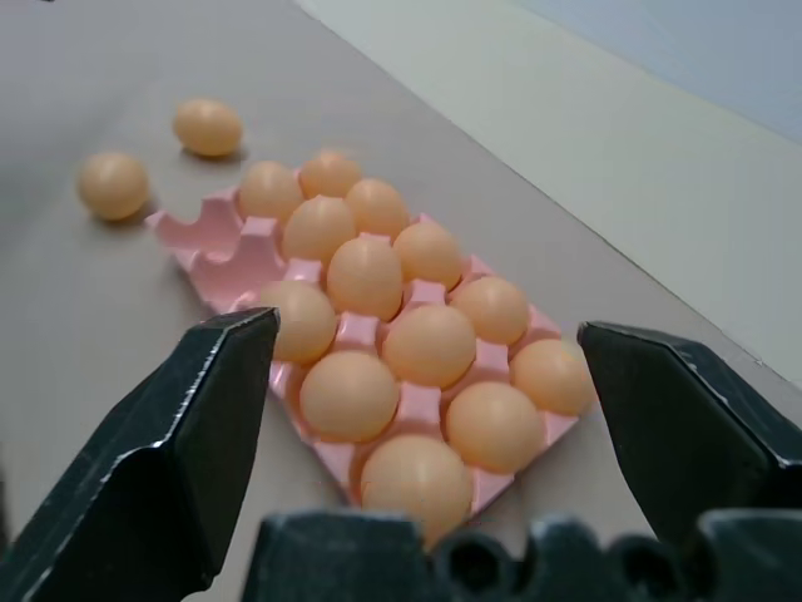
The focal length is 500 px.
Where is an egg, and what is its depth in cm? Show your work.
Location: (416, 477)
Edges: (371, 456), (468, 514)
Size in pixels = √((468 − 371)² + (514 − 456)²) = 113 px
Actual size ≈ 4.2 cm
Depth = focal length × actual size ÷ size in pixels = 500 × 4.2 ÷ 113 = 18.6 cm
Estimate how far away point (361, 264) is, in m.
0.24
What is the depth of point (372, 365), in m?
0.21
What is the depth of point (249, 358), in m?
0.08
